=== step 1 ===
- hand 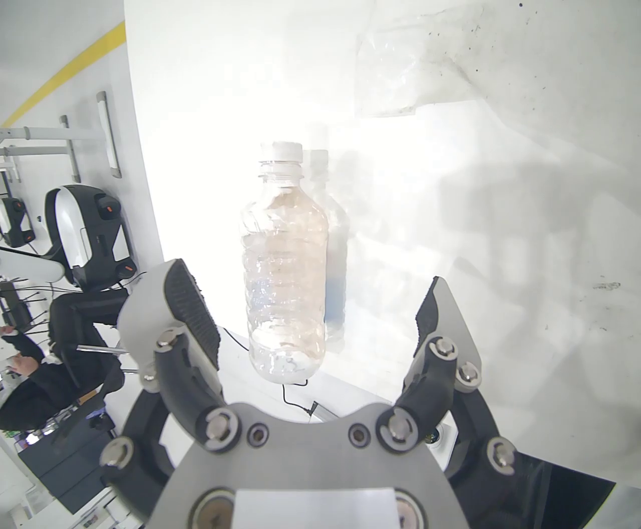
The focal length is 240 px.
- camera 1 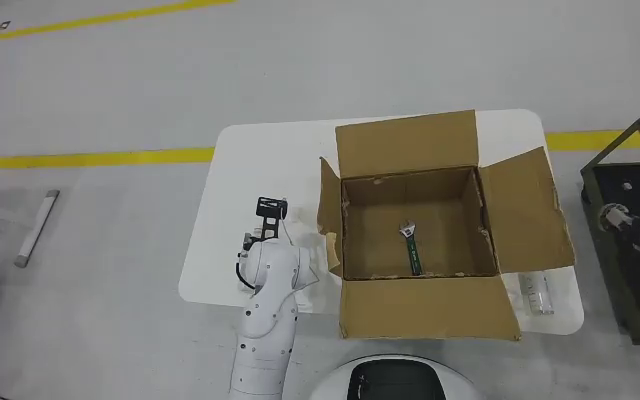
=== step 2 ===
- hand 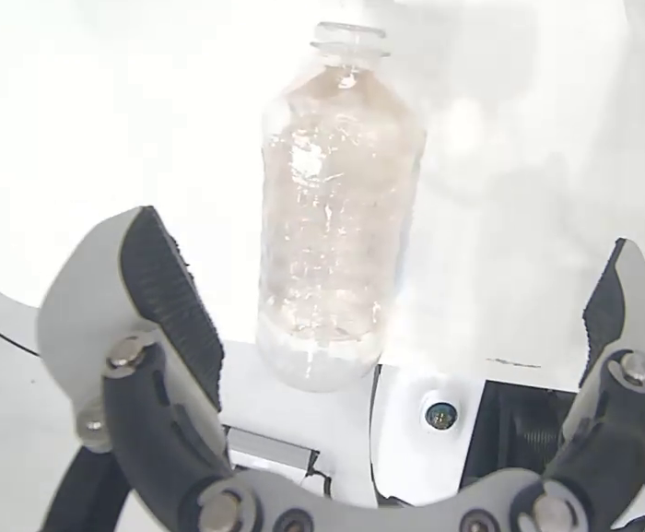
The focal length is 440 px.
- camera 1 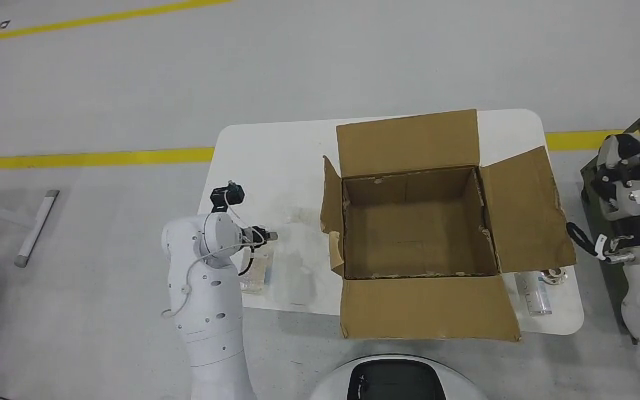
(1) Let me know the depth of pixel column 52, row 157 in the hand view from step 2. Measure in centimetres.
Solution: Its depth is about 25.0 cm.
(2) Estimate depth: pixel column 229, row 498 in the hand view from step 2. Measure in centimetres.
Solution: Roughly 6.6 cm.
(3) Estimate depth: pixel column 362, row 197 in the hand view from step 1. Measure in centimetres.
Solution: That's 17.2 cm.
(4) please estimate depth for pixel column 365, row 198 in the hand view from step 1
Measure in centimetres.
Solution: It's 17.1 cm away.
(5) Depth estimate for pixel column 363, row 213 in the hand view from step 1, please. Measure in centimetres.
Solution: About 17.6 cm from the camera.
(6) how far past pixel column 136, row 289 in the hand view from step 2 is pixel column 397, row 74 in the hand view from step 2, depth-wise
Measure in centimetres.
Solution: Pixel column 397, row 74 in the hand view from step 2 is 9.6 cm farther back.
